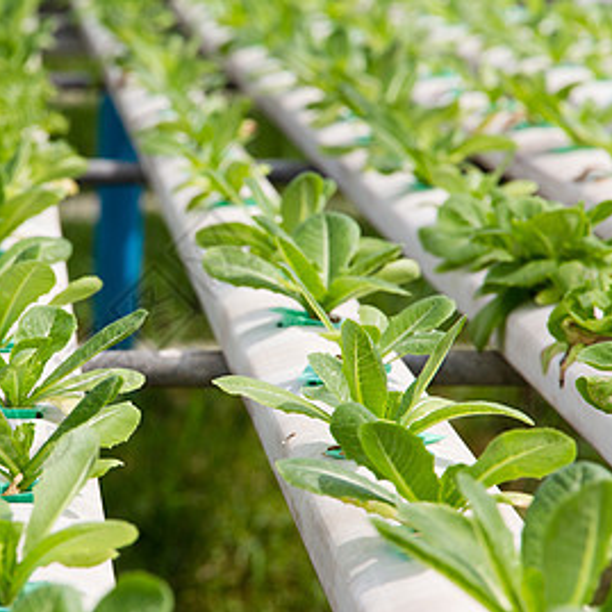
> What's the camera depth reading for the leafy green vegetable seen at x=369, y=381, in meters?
1.31
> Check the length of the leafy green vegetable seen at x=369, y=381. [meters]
0.19
